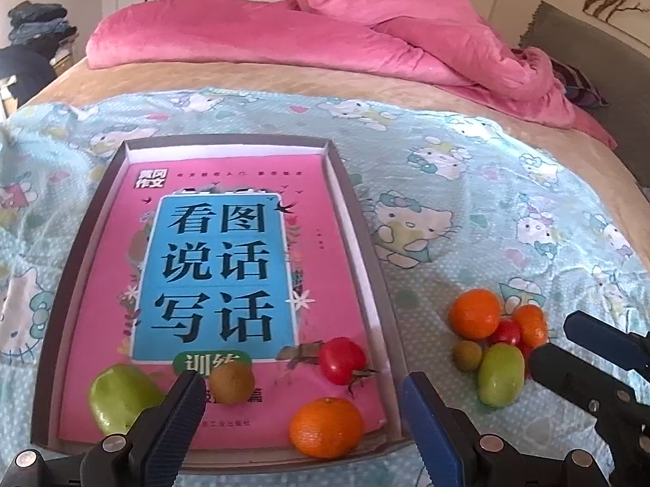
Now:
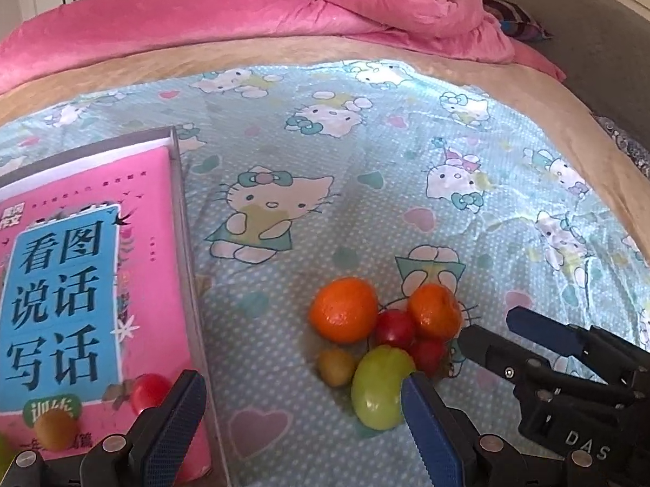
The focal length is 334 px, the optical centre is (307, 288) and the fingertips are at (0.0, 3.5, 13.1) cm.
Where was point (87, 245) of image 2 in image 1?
[251, 222]
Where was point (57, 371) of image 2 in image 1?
[223, 327]
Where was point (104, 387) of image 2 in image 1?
[279, 348]
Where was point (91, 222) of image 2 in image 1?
[251, 203]
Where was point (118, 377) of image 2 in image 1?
[293, 341]
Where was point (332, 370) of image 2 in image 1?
[467, 358]
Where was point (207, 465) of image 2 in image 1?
[383, 419]
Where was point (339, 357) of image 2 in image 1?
[473, 348]
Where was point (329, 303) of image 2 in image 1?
[467, 307]
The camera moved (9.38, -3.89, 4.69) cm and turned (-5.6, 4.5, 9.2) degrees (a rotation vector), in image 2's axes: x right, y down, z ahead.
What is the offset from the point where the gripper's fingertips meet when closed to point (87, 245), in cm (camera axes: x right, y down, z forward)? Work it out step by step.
Match in image 1: (251, 222)
Lens distortion: too large to triangulate
Depth ~ 22.1 cm
Right of the camera ~ -17.4 cm
Down from the camera ~ -3.4 cm
Offset = (right, down, depth) - fingertips = (-17.4, -3.4, 22.1) - (0.0, 3.5, 13.1) = (-17.4, -6.9, 9.0) cm
Between the fingers? no
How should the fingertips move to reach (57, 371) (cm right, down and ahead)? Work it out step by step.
Match in image 1: (223, 327)
Lens distortion: too large to triangulate
Depth ~ 16.9 cm
Right of the camera ~ -16.4 cm
Down from the camera ~ 5.4 cm
Offset = (right, down, depth) - fingertips = (-16.4, 5.4, 16.9) - (0.0, 3.5, 13.1) = (-16.4, 1.9, 3.8) cm
Between the fingers? no
